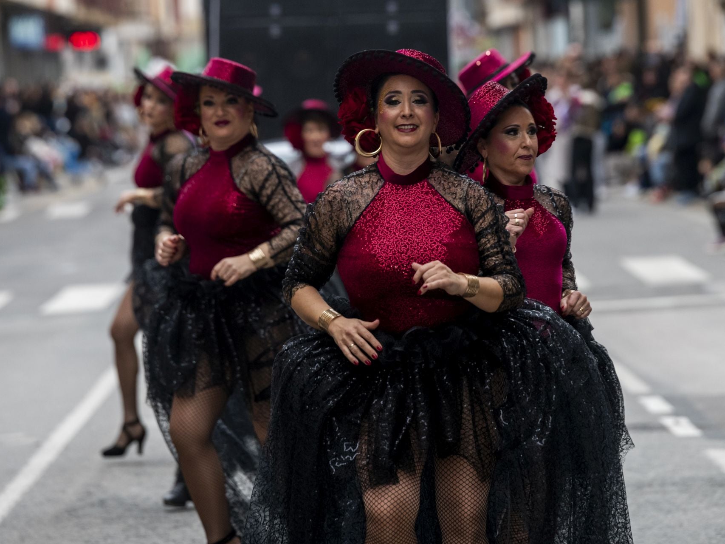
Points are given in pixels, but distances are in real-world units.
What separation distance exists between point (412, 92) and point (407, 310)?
0.67 meters

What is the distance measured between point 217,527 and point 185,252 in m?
1.26

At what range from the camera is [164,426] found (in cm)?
1126

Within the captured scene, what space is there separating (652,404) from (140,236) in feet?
13.6

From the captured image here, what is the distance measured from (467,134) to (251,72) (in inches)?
108

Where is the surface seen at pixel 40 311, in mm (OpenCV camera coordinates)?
(-3384, 413, 28307)

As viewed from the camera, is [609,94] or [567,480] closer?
[567,480]

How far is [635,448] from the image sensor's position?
14.9 metres

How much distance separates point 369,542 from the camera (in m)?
7.89

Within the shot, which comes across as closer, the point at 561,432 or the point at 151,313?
the point at 561,432

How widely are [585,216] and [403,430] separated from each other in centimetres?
3404

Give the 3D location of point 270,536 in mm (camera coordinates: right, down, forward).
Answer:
(-285, 822, 8354)

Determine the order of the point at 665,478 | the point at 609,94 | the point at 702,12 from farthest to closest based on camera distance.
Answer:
the point at 702,12
the point at 609,94
the point at 665,478

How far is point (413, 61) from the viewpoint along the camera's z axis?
7.93 m

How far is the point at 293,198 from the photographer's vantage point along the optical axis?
1067 cm

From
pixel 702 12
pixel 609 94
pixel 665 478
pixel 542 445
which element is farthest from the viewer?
pixel 702 12

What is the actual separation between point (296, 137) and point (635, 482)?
407 centimetres

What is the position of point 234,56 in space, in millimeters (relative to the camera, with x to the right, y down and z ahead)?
(-1362, -2291, 28657)

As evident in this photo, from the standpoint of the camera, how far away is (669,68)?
50.3 m

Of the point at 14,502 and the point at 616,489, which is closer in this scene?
the point at 616,489

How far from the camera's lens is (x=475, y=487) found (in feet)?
26.1

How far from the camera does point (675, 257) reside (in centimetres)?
3108

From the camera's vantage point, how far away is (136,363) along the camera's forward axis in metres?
14.9
